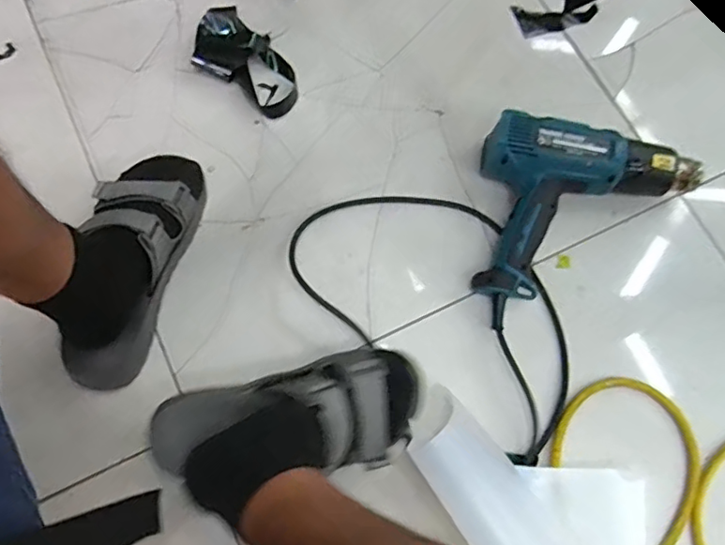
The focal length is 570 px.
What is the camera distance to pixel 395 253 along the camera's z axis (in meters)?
0.636

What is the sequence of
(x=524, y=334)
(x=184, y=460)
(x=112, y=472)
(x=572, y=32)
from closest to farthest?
(x=184, y=460) → (x=112, y=472) → (x=524, y=334) → (x=572, y=32)

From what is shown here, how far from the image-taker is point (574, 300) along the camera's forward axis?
0.635 meters

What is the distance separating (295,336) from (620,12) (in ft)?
1.903

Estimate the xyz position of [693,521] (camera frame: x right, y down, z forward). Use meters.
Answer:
(0.321, 0.241, 0.562)

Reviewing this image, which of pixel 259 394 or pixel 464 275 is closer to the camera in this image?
pixel 259 394

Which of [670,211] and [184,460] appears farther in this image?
[670,211]

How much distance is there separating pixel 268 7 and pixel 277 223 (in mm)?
302

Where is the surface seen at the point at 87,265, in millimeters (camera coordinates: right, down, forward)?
(-265, -6, 547)

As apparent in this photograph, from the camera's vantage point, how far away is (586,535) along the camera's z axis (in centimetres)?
51.7

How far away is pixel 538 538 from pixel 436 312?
233 millimetres

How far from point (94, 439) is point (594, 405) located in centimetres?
50.2

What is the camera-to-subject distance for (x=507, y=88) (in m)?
0.709

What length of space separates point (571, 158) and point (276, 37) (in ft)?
1.264

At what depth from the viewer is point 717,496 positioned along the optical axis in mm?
565

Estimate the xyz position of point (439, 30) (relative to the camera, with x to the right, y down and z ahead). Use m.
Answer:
(0.098, -0.310, 0.740)

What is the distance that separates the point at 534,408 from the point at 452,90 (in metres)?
0.386

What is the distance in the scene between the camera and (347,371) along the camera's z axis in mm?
516

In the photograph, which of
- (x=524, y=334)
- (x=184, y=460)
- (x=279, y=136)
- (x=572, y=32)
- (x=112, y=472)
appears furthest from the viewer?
(x=572, y=32)

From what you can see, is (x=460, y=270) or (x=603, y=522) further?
(x=460, y=270)

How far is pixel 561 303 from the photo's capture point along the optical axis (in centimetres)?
63.0

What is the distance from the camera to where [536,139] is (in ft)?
1.994

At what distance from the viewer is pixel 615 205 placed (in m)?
0.664
